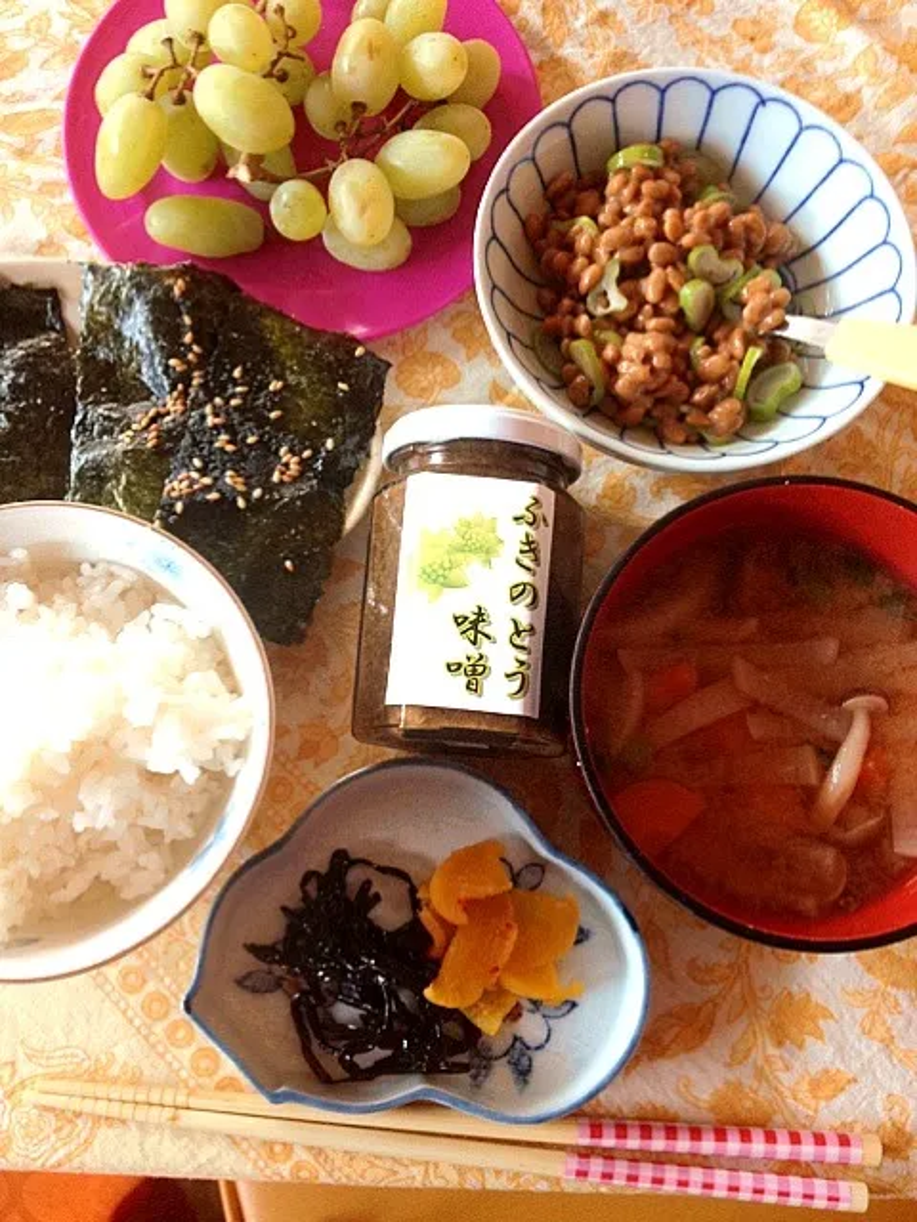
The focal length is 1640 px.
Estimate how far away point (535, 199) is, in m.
0.443
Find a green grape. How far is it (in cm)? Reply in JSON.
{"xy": [205, 226], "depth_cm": 44.9}
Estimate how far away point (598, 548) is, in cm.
45.5
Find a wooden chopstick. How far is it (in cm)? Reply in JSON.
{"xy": [533, 1137], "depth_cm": 42.9}
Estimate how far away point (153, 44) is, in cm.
44.6
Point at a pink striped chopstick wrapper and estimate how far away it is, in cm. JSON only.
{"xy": [721, 1184], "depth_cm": 43.1}
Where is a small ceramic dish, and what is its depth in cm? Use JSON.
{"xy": [415, 844], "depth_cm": 44.7}
